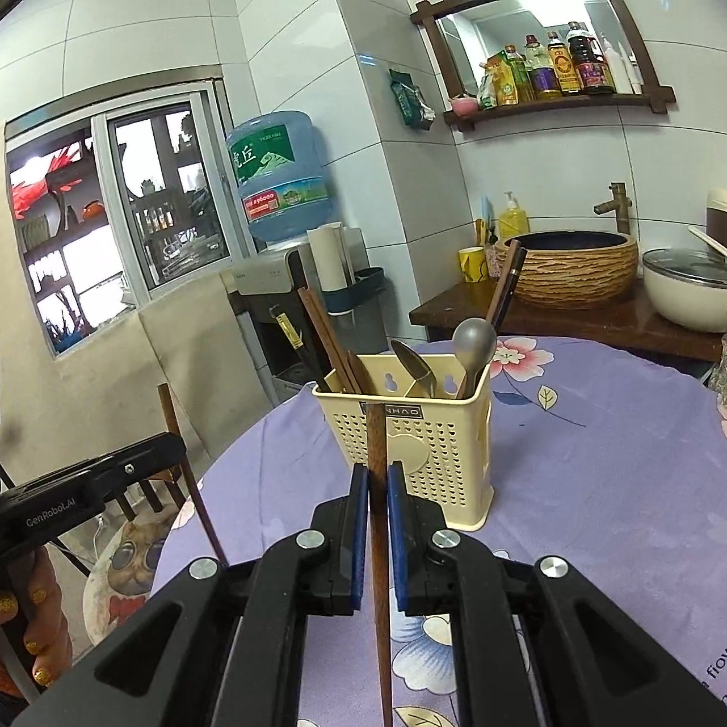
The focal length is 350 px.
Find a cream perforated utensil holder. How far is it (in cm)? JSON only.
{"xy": [441, 439], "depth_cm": 26.1}
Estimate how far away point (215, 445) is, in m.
1.093
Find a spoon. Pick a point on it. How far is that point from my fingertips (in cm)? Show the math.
Where the fingertips would meet: at (381, 479), depth ≈ 12.9 cm
Spoon: at (475, 336), depth ≈ 26.2 cm
Forward = object depth − fingertip depth = 26.2 − 12.9 = 13.3 cm
Right of the fingertips ≈ 7.4 cm
Down from the fingertips ≈ -7.2 cm
Straight-line distance = √(forward² + right² + down²) = √(13.3² + 7.4² + (-7.2)²) = 16.8 cm
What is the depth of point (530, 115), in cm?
78.0
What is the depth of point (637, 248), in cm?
60.9
